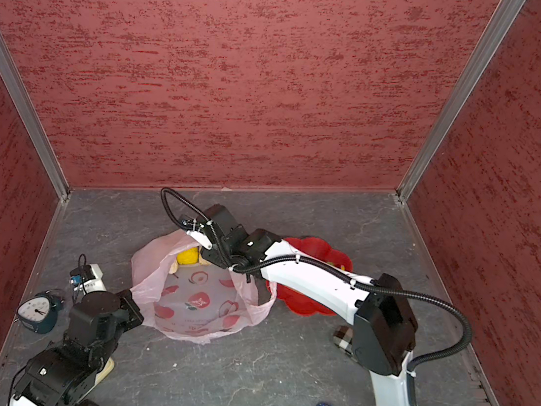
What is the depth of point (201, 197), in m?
1.228
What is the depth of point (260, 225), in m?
1.150
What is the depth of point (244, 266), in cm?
63.0
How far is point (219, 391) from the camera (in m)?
0.827
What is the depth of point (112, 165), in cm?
119.8
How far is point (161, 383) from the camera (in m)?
0.838
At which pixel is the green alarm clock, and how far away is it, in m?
(35, 311), 0.897 m
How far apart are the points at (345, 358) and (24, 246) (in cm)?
93.1
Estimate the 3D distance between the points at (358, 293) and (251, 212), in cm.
68.9
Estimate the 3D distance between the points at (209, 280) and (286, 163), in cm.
47.0
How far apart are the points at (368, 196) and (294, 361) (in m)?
0.652
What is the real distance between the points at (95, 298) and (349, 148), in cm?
91.5
